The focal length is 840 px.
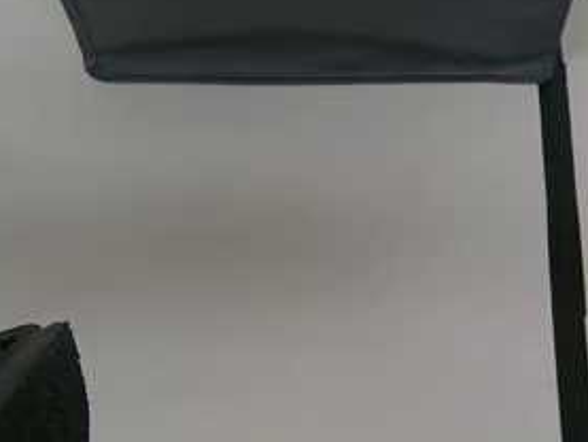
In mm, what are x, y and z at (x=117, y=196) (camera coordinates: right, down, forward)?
(-102, -13, 514)

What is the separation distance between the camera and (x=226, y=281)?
18.85 inches

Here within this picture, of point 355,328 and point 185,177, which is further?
point 185,177

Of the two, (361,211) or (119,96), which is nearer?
(361,211)

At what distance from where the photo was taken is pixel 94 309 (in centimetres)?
47.8

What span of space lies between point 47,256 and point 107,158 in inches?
2.76

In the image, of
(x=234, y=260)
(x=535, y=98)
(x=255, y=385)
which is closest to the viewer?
(x=255, y=385)

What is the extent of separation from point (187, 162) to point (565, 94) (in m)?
0.240

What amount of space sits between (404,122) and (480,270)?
111 millimetres

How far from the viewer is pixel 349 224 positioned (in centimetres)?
48.9

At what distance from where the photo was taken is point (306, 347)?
1.489 ft

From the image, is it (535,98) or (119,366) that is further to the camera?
(535,98)

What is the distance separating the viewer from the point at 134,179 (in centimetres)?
51.9

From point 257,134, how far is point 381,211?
0.093m

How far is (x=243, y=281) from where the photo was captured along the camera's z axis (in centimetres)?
47.8

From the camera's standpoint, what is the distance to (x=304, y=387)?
443mm

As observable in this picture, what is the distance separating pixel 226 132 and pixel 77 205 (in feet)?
0.318

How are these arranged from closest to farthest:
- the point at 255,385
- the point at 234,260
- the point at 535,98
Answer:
the point at 255,385 → the point at 234,260 → the point at 535,98

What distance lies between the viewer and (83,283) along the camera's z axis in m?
0.487

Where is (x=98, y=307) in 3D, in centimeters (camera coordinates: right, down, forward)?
(-10.6, 4.8, 47.9)

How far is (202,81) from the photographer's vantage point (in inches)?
21.60

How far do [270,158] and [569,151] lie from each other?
0.183 metres

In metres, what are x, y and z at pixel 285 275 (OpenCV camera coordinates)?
(-0.004, 0.031, 0.477)
